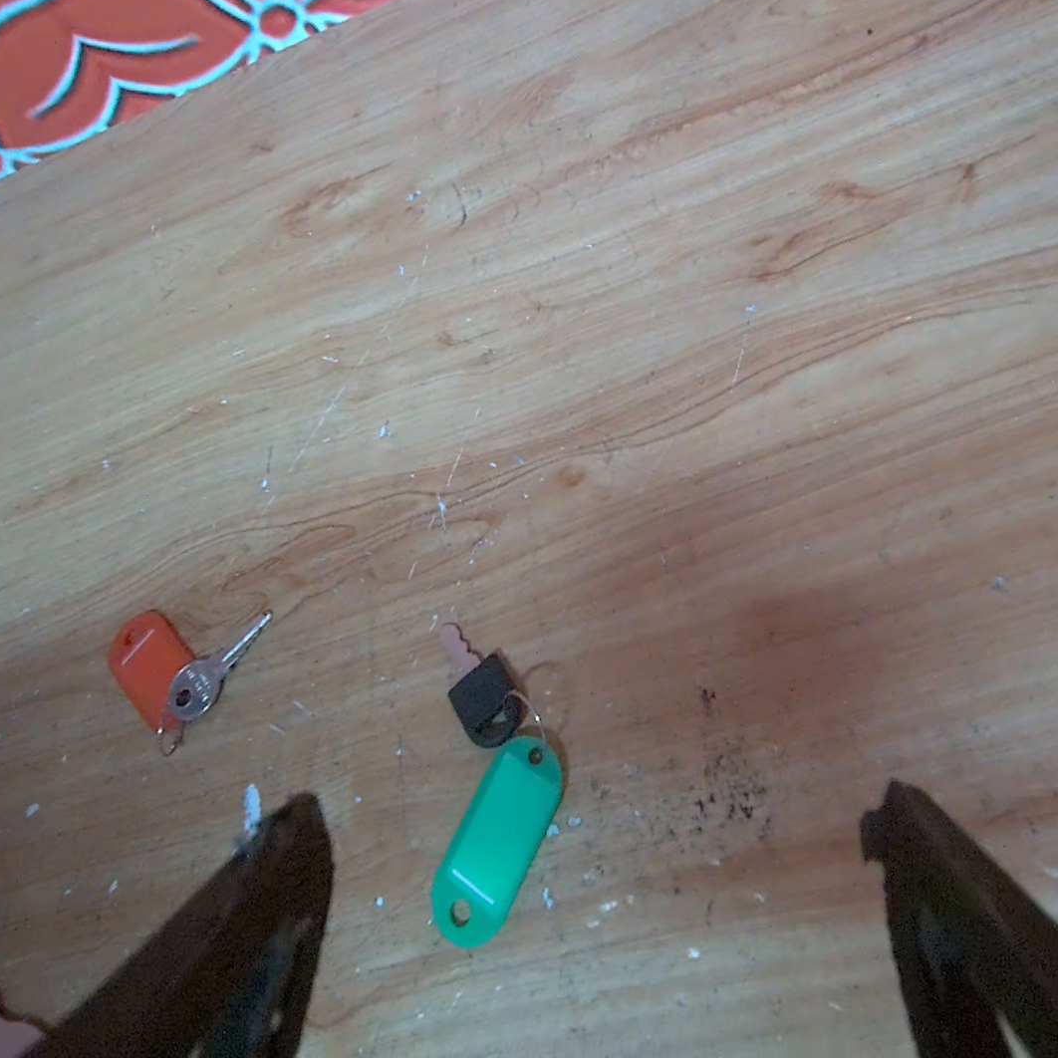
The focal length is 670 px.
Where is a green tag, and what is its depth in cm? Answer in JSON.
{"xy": [512, 811], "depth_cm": 17.8}
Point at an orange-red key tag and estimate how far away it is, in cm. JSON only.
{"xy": [173, 686], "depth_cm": 22.4}
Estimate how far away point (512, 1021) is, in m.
0.16
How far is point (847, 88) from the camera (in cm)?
27.5
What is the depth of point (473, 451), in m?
0.24
